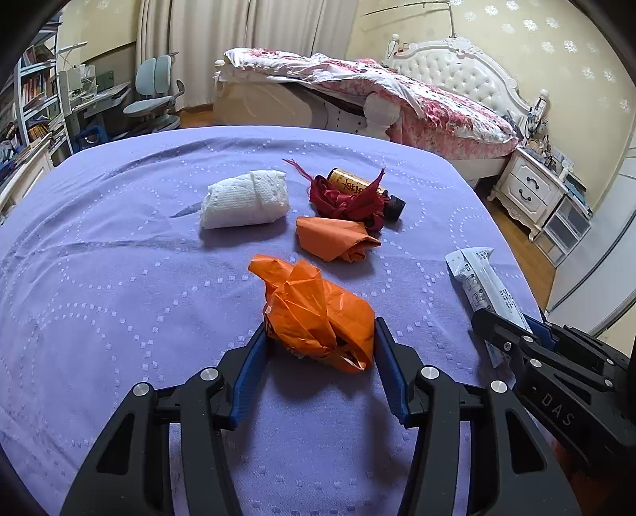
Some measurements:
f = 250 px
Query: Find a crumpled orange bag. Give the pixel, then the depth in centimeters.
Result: <318, 314>, 9.6 cm
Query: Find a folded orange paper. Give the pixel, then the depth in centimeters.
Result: <338, 237>, 15.1 cm
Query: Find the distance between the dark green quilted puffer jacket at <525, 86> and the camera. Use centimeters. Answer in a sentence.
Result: There isn't a dark green quilted puffer jacket in this view.
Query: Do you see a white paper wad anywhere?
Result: Yes.
